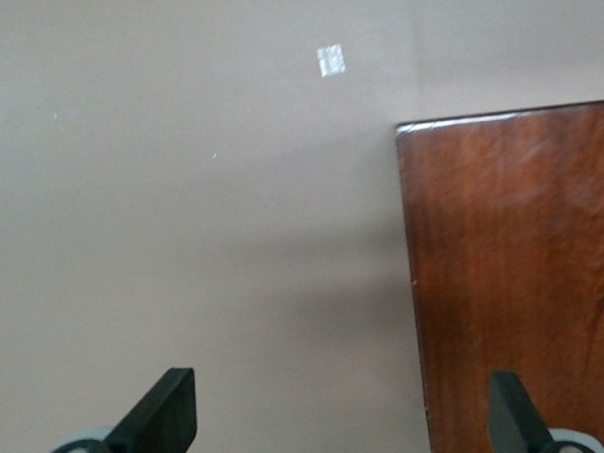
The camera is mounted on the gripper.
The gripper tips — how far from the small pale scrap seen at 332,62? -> 426 mm
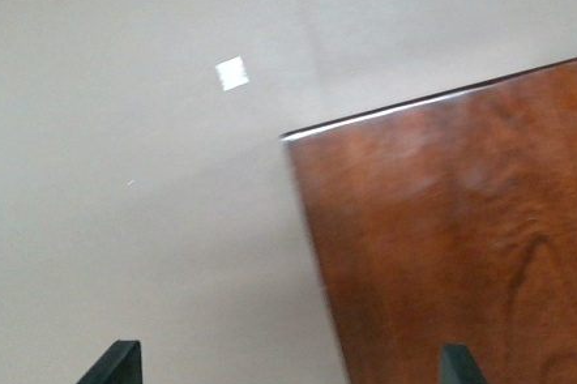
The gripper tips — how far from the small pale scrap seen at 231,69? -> 429 mm
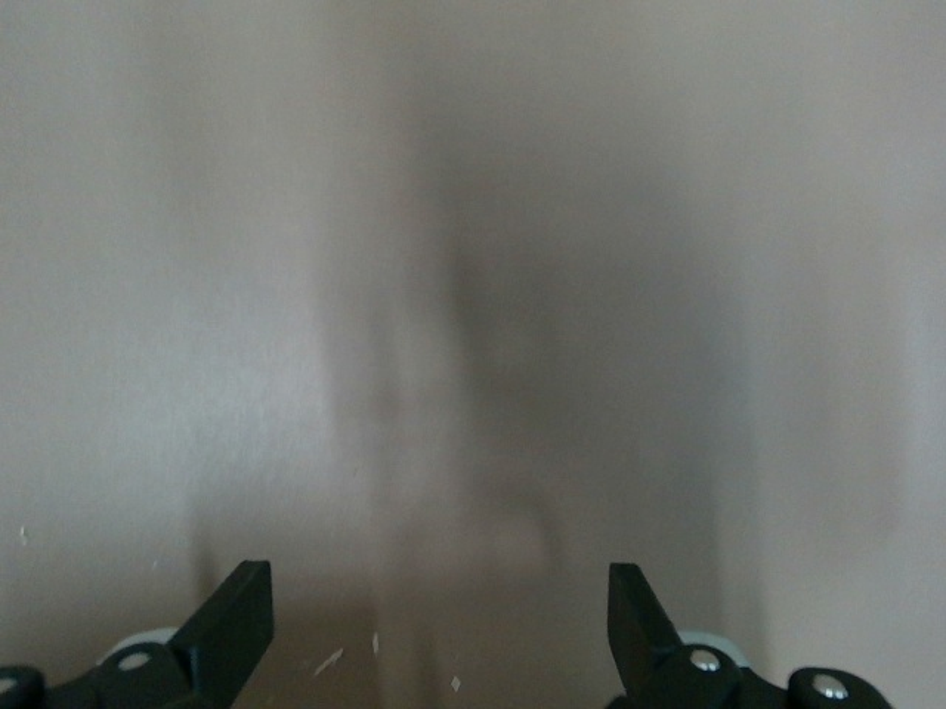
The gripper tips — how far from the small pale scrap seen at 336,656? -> 157 mm
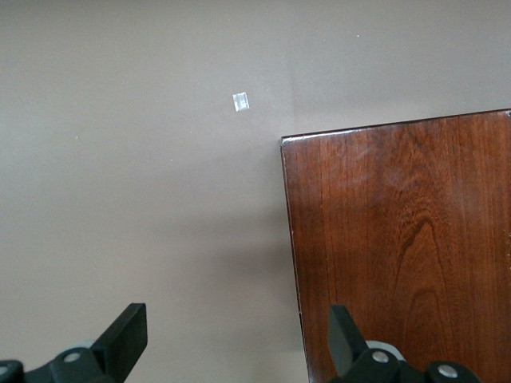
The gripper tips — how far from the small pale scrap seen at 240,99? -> 448 mm
